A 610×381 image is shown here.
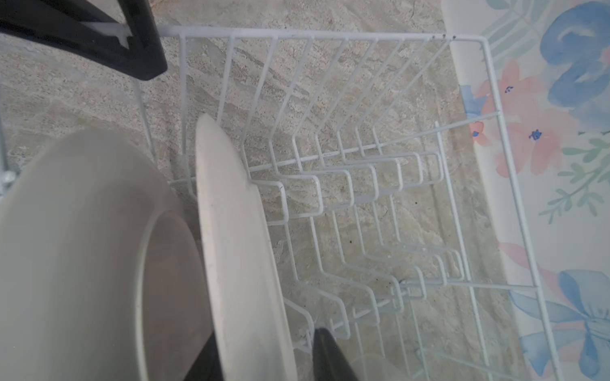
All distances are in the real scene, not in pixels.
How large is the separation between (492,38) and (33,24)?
1.668 feet

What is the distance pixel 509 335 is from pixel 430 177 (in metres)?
0.243

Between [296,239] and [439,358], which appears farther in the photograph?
[439,358]

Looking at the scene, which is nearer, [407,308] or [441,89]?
[407,308]

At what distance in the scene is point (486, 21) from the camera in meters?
0.420

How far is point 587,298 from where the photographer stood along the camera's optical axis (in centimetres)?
39.7

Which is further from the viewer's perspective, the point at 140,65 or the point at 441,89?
the point at 441,89

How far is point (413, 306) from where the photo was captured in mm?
340

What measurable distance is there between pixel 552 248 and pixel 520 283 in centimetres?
7.0

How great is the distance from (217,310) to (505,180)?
1.603 ft

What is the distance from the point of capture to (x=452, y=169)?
40.2cm

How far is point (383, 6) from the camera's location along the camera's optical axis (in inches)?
14.57

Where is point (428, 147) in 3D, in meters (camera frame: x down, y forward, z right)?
(-0.054, 0.383, 0.160)

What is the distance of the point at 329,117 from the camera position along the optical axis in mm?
307

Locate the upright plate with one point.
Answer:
(239,240)

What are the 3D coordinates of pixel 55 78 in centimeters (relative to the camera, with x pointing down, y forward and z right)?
(-7.9, 18.2, -18.8)

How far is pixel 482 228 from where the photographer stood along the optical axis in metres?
0.421

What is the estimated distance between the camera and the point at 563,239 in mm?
403
